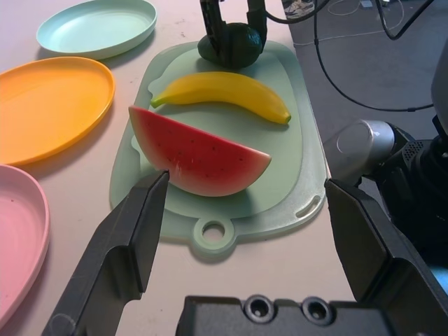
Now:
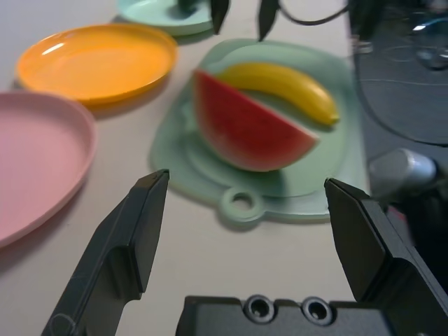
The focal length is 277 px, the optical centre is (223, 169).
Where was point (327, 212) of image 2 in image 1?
[300, 219]
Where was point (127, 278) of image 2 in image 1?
on the gripper
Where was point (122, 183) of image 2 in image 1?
[89, 240]
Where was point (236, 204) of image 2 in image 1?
[208, 235]
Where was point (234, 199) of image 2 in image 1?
[204, 230]
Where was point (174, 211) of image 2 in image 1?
hidden
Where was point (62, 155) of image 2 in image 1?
[17, 226]
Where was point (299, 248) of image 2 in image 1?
[278, 265]
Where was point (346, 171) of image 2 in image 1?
[309, 169]
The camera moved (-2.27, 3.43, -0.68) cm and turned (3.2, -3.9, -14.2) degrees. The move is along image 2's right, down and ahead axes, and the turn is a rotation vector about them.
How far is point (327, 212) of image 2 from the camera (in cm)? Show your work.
Same point in image 1: (300, 219)
Lens distortion: small
Corrected for the turn = (300, 219) rotated by (-3.2, 3.9, 14.2) degrees = (305, 257)
Shift in y = 257 - 212 = 45 px
Pixels from centre = 257 - 169 = 88 px
Depth = (focal length * move down - pixels from centre * move ahead) / shift = (277 * 3.43 - 88 * (-0.68)) / 45 = (950.11 - (-59.84)) / 45 = 1009.95 / 45 = 22.4 cm
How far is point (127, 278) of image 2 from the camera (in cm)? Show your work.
Same point in image 1: it moves with the camera, so can't triangulate
Depth ≈ 8.5 cm
